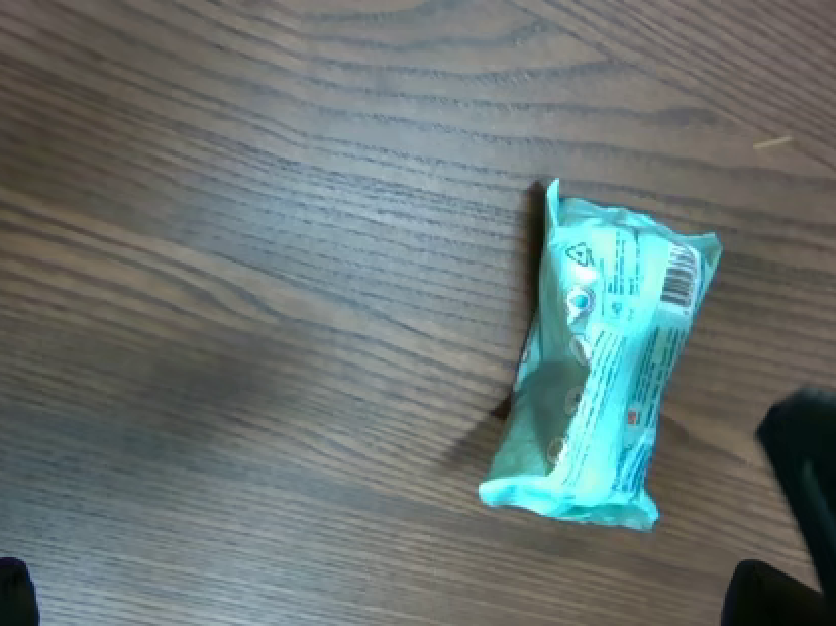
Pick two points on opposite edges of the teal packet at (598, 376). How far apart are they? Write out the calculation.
Real size ≈ 12.3 cm
Edge pixels: (565, 520), (636, 213)
Size in the image = √((636 - 565)² + (520 - 213)²) = 315 px
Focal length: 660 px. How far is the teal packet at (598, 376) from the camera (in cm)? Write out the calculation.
Distance = focal length · real size / size in the image = 660 · 12.3 / 315 = 25.8 cm
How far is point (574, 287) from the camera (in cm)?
24.0
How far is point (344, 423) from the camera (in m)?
0.258
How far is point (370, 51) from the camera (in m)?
0.230
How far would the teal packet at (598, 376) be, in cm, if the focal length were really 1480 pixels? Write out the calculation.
Distance = focal length · real size / size in the image = 1480 · 12.3 / 315 = 57.8 cm
